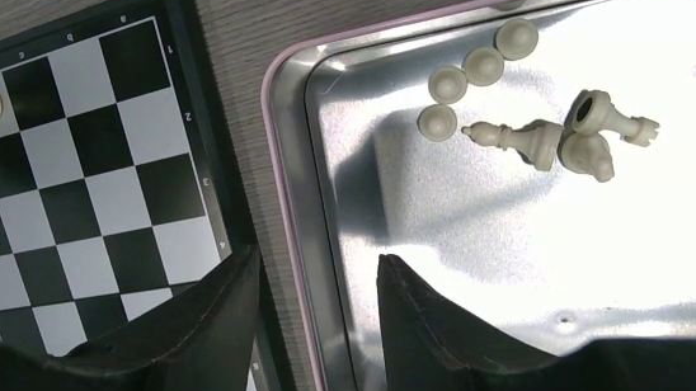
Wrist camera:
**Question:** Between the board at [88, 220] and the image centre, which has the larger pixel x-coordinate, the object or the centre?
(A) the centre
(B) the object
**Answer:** A

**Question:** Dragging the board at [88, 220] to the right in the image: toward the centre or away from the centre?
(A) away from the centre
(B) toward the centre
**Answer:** B

